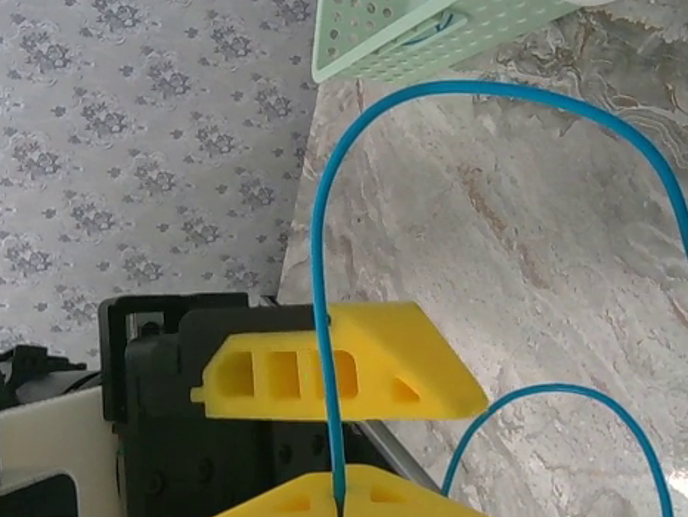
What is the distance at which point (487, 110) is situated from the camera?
40.2 cm

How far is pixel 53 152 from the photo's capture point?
0.642 meters

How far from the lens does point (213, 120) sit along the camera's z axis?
2.309 ft

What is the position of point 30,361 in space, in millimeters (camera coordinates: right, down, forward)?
(-144, 47, 258)

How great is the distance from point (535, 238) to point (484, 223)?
4.9 cm

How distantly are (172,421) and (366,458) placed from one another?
373 mm

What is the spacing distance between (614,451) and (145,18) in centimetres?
62.2

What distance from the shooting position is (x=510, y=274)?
36.6 centimetres

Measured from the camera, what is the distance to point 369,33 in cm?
49.0

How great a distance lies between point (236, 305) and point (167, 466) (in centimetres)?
5.0

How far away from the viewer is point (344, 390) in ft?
0.413

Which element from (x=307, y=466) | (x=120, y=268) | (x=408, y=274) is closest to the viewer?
(x=307, y=466)

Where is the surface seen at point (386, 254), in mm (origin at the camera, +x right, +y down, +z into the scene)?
(36, -3, 503)

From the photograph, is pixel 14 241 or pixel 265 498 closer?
pixel 265 498

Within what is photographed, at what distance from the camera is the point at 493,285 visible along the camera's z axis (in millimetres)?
377

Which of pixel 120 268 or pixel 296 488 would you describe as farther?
pixel 120 268

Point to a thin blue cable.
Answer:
(318, 226)

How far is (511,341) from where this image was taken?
35.8 cm
